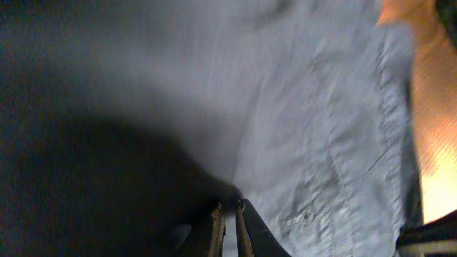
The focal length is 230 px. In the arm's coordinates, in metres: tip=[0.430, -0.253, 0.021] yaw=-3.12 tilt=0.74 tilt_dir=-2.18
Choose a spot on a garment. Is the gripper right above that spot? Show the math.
Garment: at (270, 78)
Where the gripper would land: (217, 206)
Error right in the picture: about 0.028 m
Error up in the picture: about 0.063 m
Picture right, in the arm's axes = (cos(yaw), sin(yaw)) = (cos(-3.12), sin(-3.12)) = (-1.000, -0.022)
Picture up, in the arm's axes = (-sin(yaw), cos(yaw)) = (0.022, -1.000)
Move = error right * picture right + error up * picture up = 0.028 * (-1.000, -0.022) + 0.063 * (0.022, -1.000) = (-0.027, -0.064) m
Goal = tip + move = (0.430, -0.253) + (-0.027, -0.064) = (0.403, -0.317) m
Length of the move = sqrt((-0.027)^2 + (-0.064)^2) = 0.069 m
Lined up (within 0.02 m)? 0.069 >= 0.02, so no
